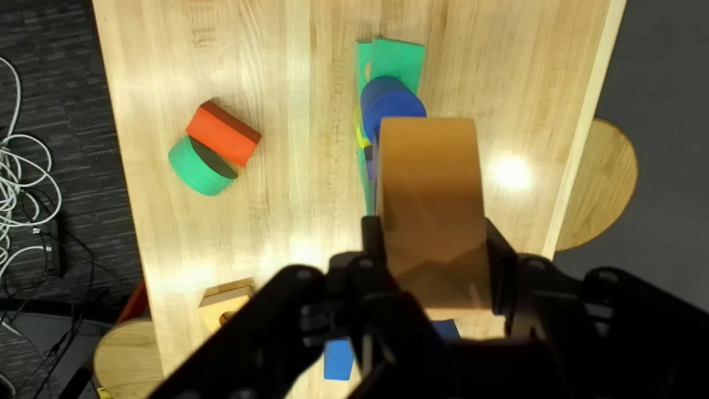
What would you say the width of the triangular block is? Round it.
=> 4 centimeters
